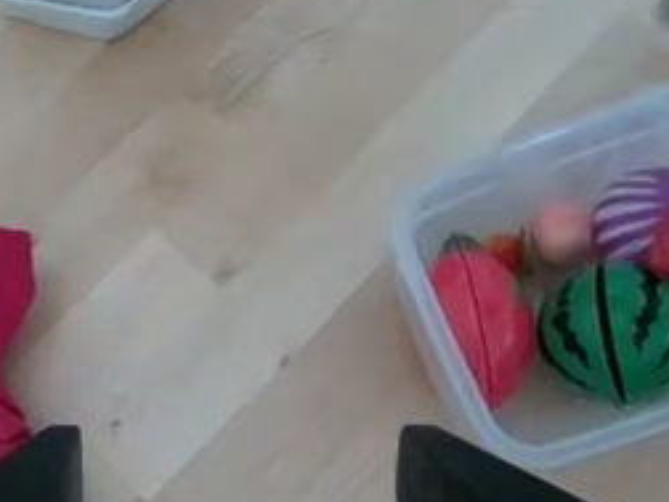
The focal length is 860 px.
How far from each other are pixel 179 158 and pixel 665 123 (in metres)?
0.219

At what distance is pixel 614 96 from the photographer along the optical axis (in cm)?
47.3

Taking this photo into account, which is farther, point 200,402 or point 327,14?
point 327,14

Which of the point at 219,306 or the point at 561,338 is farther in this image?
the point at 219,306

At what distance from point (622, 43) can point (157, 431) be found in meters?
0.307

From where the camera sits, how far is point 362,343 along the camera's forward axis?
1.364 ft

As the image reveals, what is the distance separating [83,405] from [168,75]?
0.179 m

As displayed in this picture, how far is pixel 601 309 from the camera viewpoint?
0.371 metres

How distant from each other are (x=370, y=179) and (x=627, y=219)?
0.118 metres

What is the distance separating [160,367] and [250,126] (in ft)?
0.440

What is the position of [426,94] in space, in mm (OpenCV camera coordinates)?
(43, -79, 464)

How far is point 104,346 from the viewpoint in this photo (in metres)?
0.403

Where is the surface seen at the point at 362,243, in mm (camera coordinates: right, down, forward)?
(11, -3, 433)

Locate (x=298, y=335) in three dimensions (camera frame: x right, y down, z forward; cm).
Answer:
(-1.9, 4.1, 41.4)

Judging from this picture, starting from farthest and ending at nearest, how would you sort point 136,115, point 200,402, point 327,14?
point 327,14
point 136,115
point 200,402

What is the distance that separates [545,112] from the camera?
465mm

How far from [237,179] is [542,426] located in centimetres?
18.6

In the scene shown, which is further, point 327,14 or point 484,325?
point 327,14

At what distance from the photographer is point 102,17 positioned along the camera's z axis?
0.438 m

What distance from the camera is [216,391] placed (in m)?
0.401

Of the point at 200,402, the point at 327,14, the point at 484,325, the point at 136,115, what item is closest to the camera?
the point at 484,325

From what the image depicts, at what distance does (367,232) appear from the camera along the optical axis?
0.436 metres

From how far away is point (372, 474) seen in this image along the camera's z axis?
0.395 m
